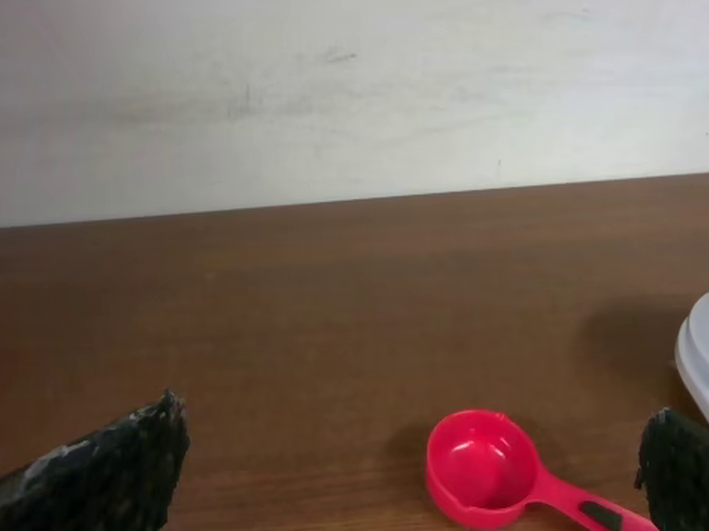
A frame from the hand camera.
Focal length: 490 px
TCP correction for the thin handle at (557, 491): Right 69 mm, down 140 mm.
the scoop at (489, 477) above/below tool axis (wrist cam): Down 156 mm.
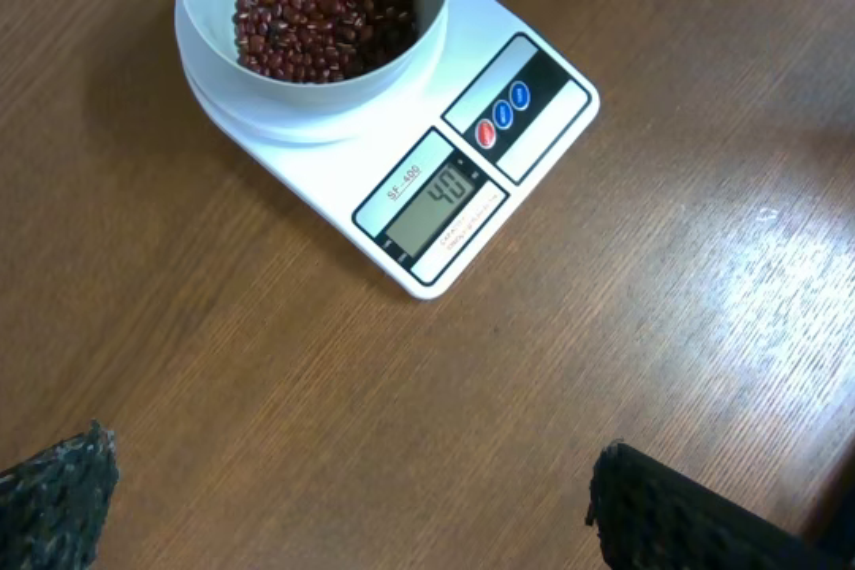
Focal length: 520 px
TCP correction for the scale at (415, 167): Right 29 mm, up 9 mm.
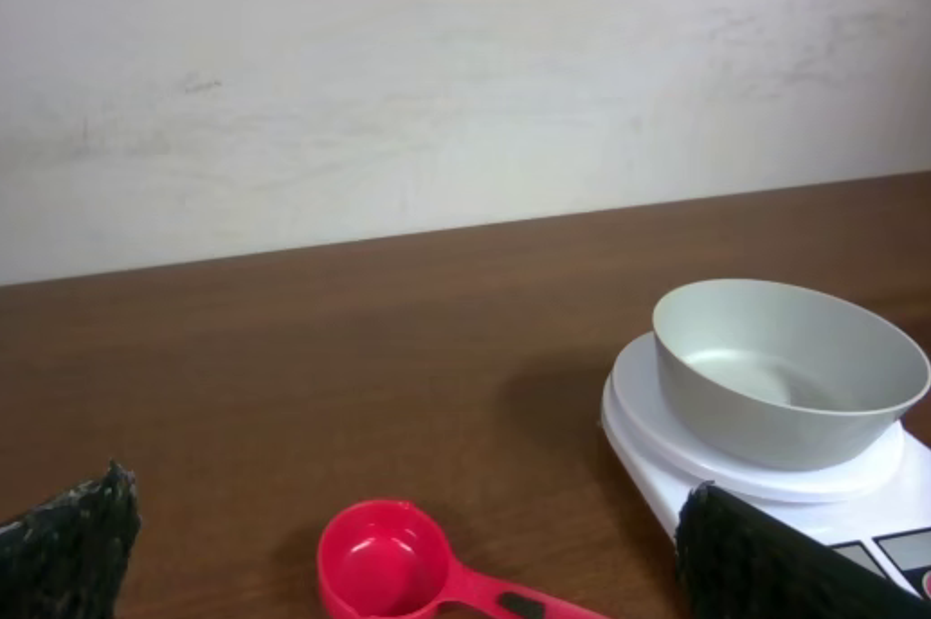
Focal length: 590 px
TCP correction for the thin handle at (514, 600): Right 42 mm, down 150 mm.
